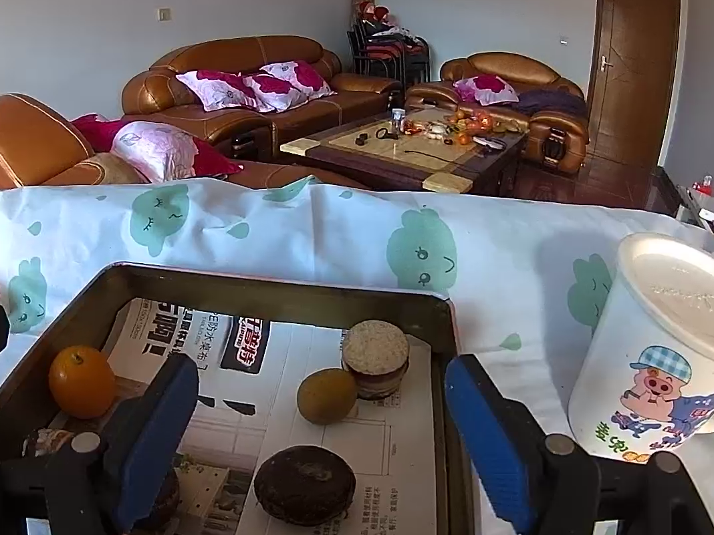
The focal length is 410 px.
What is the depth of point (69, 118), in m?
2.11
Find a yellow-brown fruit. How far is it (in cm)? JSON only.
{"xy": [327, 396], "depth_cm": 18.1}
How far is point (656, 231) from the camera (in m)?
0.25
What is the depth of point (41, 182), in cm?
95.3
